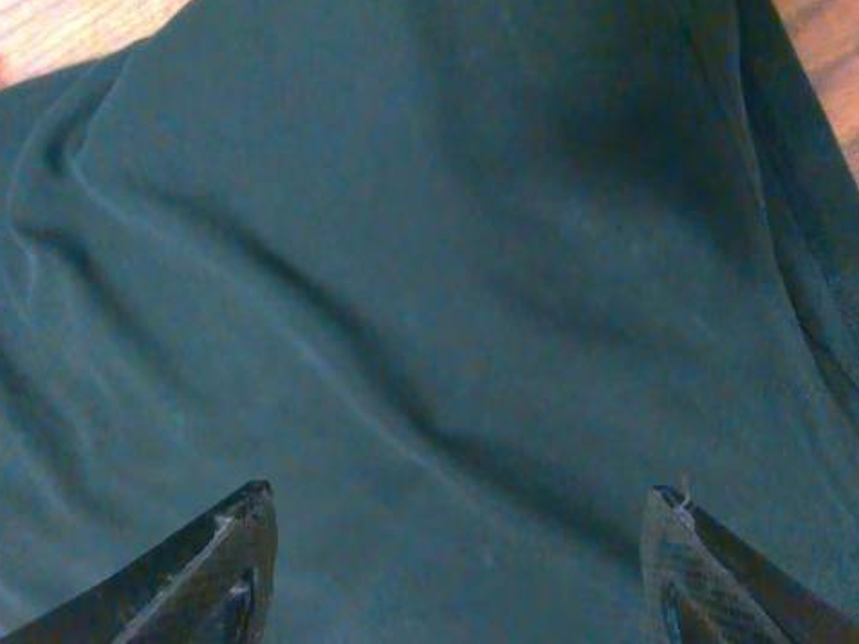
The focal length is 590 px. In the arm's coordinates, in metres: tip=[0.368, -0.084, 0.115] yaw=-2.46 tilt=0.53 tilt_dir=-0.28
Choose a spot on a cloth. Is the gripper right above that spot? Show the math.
Cloth: pixel (415, 255)
Spot straight below the gripper: (571, 412)
Offset right in the picture ≈ -0.061 m
Offset up in the picture ≈ 0.058 m
Picture right, in the arm's axes = (cos(yaw), sin(yaw)) = (cos(-2.46), sin(-2.46)) = (-0.777, -0.630)
Picture up, in the arm's axes = (-sin(yaw), cos(yaw)) = (0.630, -0.777)
Move = offset right × picture right + offset up × picture up = -0.061 × (-0.777, -0.630) + 0.058 × (0.630, -0.777) = (0.084, -0.007) m
New position = tip + move = (0.368, -0.084) + (0.084, -0.007) = (0.452, -0.091) m
Length of the move = √(0.084² + (-0.007)²) = 0.084 m
Lined up (within 0.02 m)? 0.084 ≥ 0.02, so no
